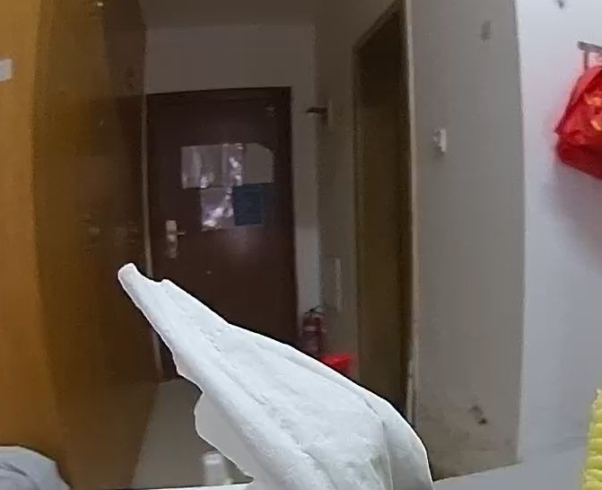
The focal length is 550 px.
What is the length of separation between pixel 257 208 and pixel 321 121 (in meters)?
0.760

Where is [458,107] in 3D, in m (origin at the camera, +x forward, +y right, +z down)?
(1.791, 0.510, -0.484)

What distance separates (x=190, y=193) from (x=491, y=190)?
8.715ft

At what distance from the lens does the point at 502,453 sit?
4.946 ft

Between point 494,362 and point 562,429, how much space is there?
0.296 meters

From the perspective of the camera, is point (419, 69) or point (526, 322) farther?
point (419, 69)

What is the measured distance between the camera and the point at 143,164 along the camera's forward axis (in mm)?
3814

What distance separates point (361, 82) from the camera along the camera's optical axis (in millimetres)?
2873

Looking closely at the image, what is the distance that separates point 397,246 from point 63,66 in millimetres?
1903

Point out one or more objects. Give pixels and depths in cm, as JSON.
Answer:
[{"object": "white foam sheet", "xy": [301, 417], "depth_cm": 10.6}]

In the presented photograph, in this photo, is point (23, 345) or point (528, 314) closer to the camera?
point (23, 345)

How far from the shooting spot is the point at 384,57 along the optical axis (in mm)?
2681

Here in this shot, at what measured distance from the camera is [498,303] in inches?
61.24

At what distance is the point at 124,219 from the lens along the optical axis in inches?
114.03

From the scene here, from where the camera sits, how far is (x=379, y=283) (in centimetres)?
290.3

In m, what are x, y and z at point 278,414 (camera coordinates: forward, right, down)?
(0.104, -0.005, 0.033)

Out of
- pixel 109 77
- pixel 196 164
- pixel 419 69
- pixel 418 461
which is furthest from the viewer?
pixel 196 164

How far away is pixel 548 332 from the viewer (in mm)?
1422
